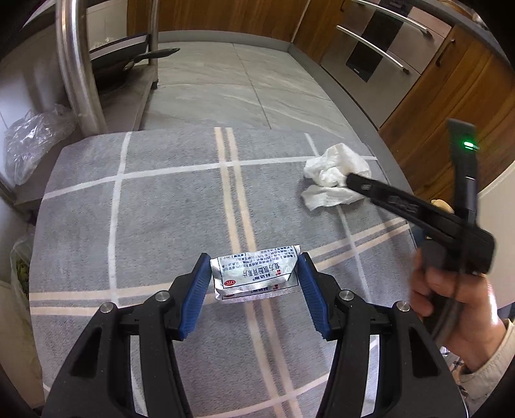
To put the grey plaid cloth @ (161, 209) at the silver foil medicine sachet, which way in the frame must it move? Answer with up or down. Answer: down
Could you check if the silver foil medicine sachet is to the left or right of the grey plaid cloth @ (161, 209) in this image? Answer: right
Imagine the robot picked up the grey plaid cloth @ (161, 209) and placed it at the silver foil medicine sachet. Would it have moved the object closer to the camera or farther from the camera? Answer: closer
